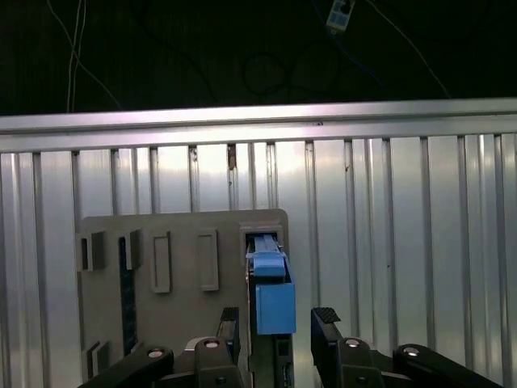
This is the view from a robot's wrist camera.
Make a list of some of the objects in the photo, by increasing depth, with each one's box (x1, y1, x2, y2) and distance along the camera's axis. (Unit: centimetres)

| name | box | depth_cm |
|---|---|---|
| blue plastic connector | [247, 234, 296, 335] | 16.9 |
| gray plastic board | [76, 209, 288, 380] | 30.9 |

